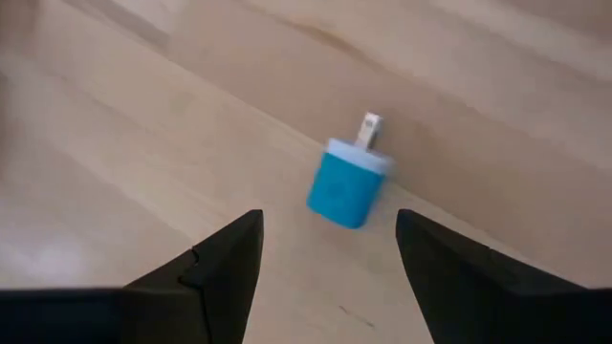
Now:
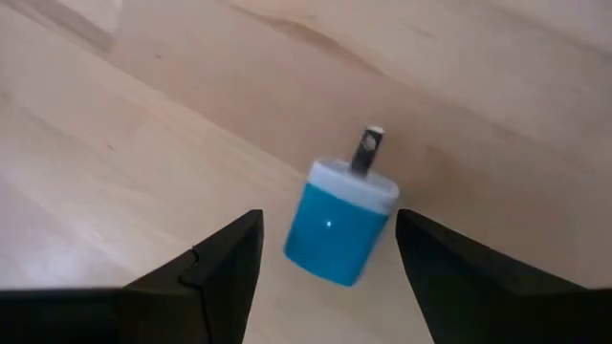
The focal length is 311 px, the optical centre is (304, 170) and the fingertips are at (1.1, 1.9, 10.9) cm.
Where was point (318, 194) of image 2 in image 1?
[333, 160]
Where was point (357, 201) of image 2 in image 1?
[361, 164]
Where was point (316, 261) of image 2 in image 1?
[331, 210]
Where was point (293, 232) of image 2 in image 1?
[313, 190]
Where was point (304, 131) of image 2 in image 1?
[323, 115]
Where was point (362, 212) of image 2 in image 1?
[365, 173]
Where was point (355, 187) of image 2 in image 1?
[360, 155]
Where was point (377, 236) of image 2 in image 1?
[377, 191]
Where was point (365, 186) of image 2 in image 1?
[368, 154]
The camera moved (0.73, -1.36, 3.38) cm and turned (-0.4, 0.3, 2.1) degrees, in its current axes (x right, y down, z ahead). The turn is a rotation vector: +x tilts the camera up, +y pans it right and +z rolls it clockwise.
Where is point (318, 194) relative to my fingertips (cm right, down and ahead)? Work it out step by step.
In image 1: (333, 160)
Lens distortion: small
Without the rotation = (333, 160) rotated by (0.4, -0.3, -2.1) degrees = (331, 157)
Disparity in y = 157 − 194 = -37 px
Pixels from centre = 157 − 170 = -13 px
Depth = (focal length × move down − pixels from centre × move ahead) / disparity = (311 × (-1.36) − (-13) × 3.38) / (-37) = (-422.96 − (-43.94)) / (-37) = -379.02 / (-37) = 10.2 cm
Right of the camera = (x − centre x) × depth / focal length = (318 − 304) × 10.2 / 311 = 0.5 cm
Down from the camera = (y − centre y) × depth / focal length = (194 − 170) × 10.2 / 311 = 0.8 cm
From the fingertips = (right, down, depth) − fingertips = (0.5, 0.8, 10.2) − (1.1, 1.9, 10.9) = (-0.6, -1.1, -0.7) cm
Between the fingers? maybe
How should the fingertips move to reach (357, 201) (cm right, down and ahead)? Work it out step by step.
In image 1: (361, 164)
Lens distortion: small
Without the rotation = (361, 164) rotated by (0.4, -0.3, -2.1) degrees = (359, 160)
Disparity in y = 160 − 201 = -41 px
Pixels from centre = 160 − 170 = -10 px
Depth = (focal length × move down − pixels from centre × move ahead) / disparity = (311 × (-1.36) − (-10) × 3.38) / (-41) = (-422.96 − (-33.8)) / (-41) = -389.16 / (-41) = 9.5 cm
Right of the camera = (x − centre x) × depth / focal length = (357 − 304) × 9.5 / 311 = 1.6 cm
Down from the camera = (y − centre y) × depth / focal length = (201 − 170) × 9.5 / 311 = 0.9 cm
From the fingertips = (right, down, depth) − fingertips = (1.6, 0.9, 9.5) − (1.1, 1.9, 10.9) = (0.5, -1.0, -1.4) cm
Between the fingers? maybe
